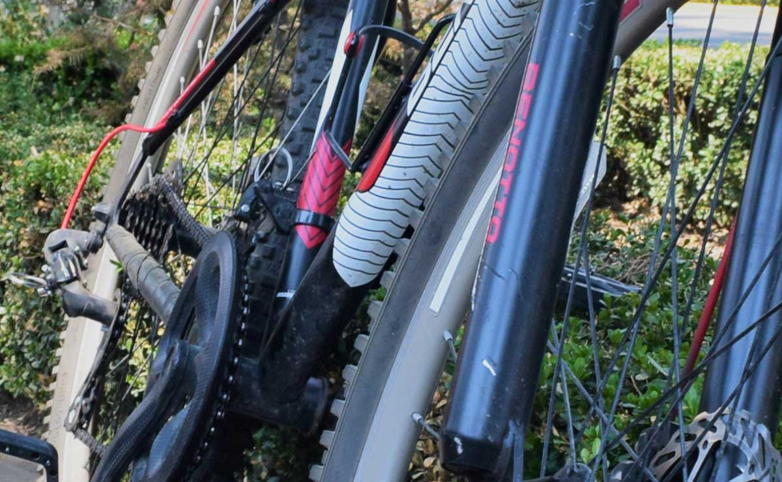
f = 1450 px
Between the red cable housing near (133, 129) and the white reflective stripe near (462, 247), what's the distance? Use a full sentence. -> A straight line from the red cable housing near (133, 129) to the white reflective stripe near (462, 247) would be 49.8 cm long.
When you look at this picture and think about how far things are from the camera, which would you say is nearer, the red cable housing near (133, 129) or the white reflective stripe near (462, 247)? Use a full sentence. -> Comparing the red cable housing near (133, 129) and the white reflective stripe near (462, 247), the smaller distance from the camera belongs to the white reflective stripe.
